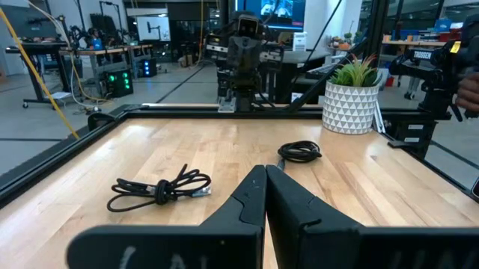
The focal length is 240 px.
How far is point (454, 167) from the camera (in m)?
2.34
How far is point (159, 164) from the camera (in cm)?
49.5
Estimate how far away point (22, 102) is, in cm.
417.7
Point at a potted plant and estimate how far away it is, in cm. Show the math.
Location: (352, 86)
Opposite edges: (346, 133), (356, 58)
Size in pixels = sqrt((356 - 346)**2 + (133 - 58)**2) = 76 px
Real size ~ 19.6 cm
Depth = focal length * real size / size in pixels = 240 * 19.6 / 76 = 61.9 cm
